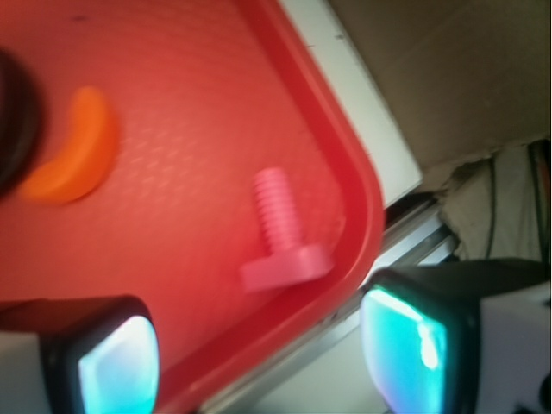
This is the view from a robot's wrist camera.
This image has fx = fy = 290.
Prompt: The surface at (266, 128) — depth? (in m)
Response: 0.161 meters

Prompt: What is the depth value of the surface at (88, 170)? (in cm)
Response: 12.7 centimeters

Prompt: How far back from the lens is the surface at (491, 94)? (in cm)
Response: 12.6 centimeters

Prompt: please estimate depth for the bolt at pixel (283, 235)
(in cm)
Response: 13.7 centimeters

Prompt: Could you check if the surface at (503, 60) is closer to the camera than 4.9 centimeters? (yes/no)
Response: no

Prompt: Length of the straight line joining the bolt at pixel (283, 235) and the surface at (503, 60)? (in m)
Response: 0.127 meters

